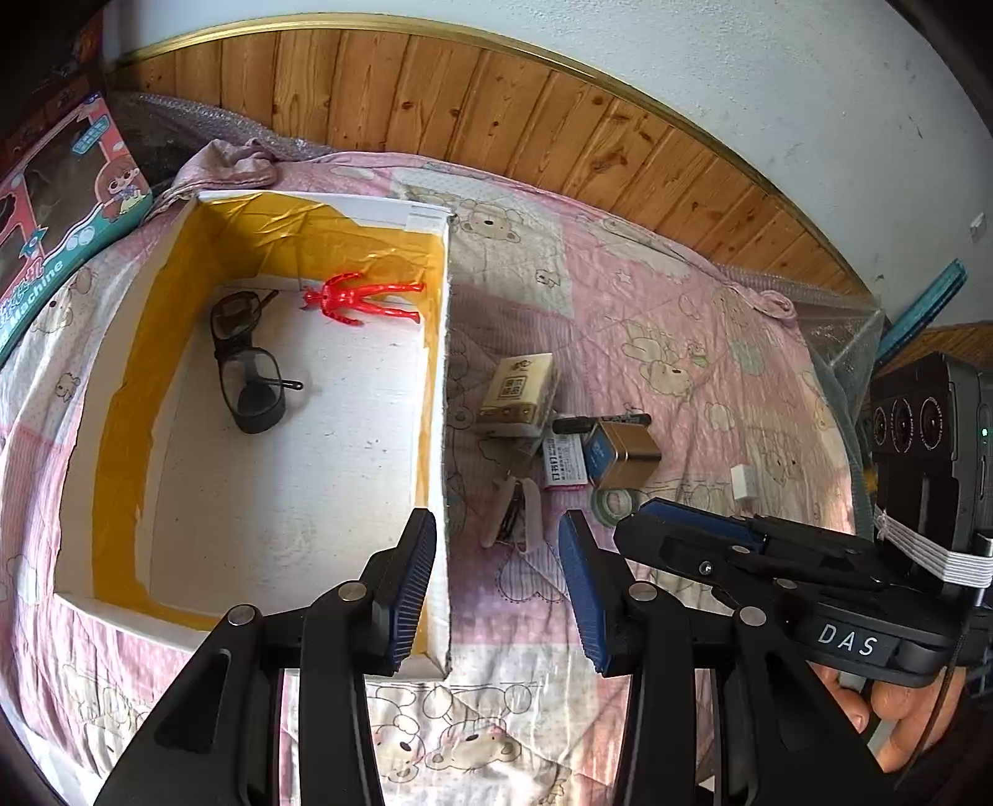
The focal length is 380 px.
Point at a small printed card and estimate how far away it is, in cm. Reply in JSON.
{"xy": [564, 469], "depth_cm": 32.5}
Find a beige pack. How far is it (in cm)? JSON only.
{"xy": [519, 391], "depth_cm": 31.5}
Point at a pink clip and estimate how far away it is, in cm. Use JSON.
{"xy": [512, 512], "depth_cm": 28.6}
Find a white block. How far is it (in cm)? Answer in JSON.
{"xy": [745, 484], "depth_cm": 39.4}
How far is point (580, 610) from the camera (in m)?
0.09
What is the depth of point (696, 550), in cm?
11.7
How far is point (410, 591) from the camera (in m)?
0.09
